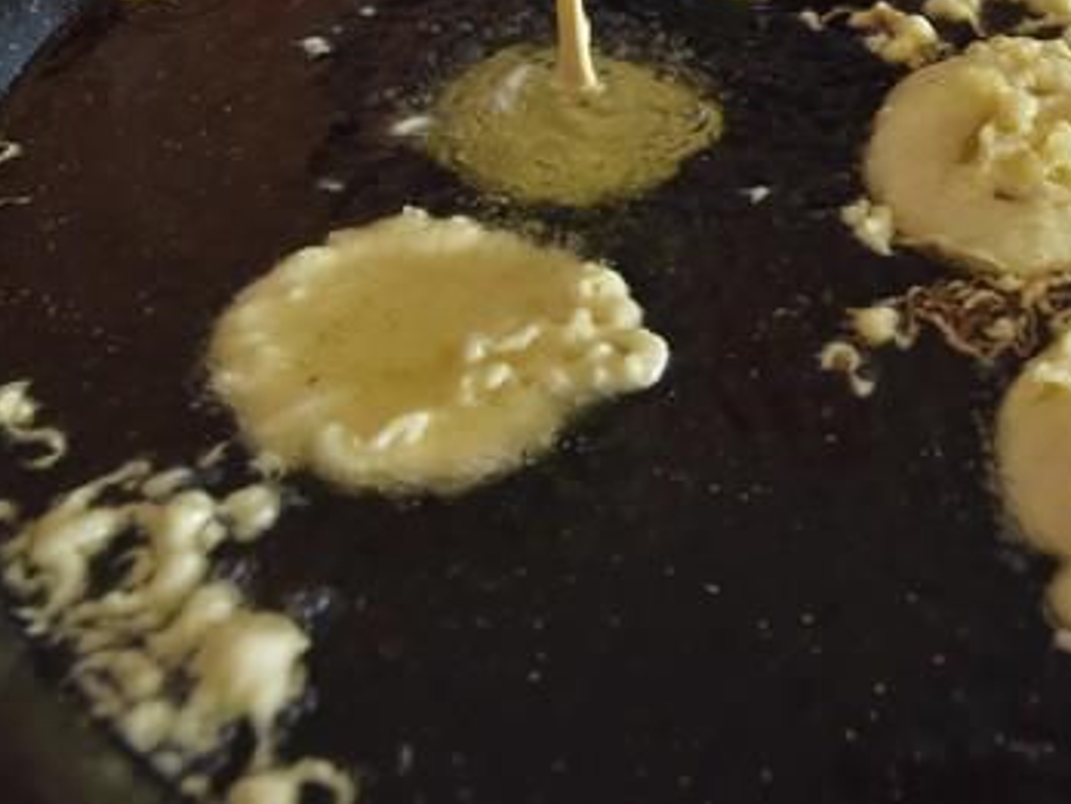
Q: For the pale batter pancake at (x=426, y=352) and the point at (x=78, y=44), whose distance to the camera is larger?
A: the point at (x=78, y=44)
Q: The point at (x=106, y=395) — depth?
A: around 506 mm
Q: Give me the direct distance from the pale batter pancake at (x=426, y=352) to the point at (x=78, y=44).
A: around 167 mm
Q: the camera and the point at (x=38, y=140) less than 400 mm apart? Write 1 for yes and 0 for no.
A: 0
